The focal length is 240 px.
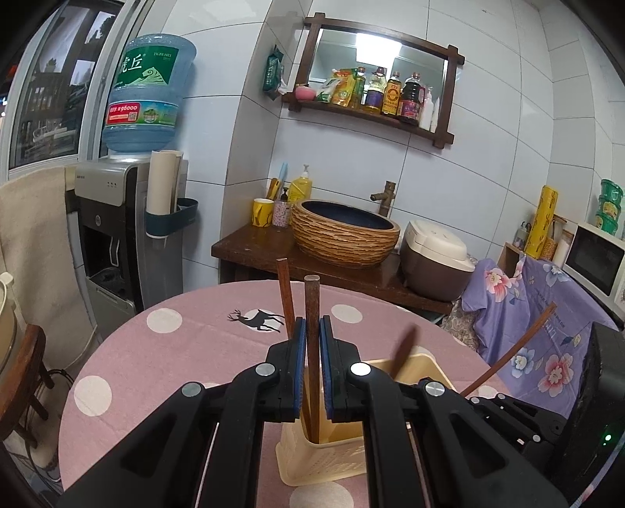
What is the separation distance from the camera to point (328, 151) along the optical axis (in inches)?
38.50

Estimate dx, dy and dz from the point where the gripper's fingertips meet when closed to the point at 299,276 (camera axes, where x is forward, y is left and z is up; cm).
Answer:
(55.7, 3.8, -0.6)

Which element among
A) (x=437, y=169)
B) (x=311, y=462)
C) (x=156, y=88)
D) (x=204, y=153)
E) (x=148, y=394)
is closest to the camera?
(x=311, y=462)

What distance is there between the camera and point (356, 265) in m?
0.734

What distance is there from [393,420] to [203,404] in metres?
0.059

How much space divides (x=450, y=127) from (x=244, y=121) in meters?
0.883

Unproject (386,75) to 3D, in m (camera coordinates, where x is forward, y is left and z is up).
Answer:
(0.770, -0.320, 0.813)

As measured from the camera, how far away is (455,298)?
662 millimetres

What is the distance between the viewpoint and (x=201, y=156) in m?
0.667

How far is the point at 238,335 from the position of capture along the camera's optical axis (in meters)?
0.390

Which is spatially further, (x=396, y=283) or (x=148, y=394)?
(x=396, y=283)

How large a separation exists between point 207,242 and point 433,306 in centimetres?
77.3

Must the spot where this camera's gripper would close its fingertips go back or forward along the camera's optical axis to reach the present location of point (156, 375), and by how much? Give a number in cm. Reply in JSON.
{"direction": "forward", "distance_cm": 13.2}

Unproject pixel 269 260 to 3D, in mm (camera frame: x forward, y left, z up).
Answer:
(698, 128, 7)

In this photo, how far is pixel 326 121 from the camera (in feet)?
3.043

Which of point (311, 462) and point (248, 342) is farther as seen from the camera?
point (248, 342)

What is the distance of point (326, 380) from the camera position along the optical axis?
80 mm

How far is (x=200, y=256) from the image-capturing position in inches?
31.73

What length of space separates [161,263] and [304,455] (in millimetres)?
769

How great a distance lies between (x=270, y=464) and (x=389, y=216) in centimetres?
103.6

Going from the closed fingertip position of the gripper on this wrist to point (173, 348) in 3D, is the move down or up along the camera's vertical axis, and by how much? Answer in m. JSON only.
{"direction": "down", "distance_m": 0.103}

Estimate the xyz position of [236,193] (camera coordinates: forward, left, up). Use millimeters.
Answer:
(791, 270, 242)

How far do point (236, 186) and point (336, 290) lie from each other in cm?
49.7

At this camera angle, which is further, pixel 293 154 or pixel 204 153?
pixel 293 154

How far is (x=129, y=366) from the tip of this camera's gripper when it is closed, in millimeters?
323

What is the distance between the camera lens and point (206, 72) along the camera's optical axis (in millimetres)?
549

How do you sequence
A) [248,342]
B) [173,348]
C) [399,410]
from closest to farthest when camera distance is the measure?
[399,410] → [173,348] → [248,342]
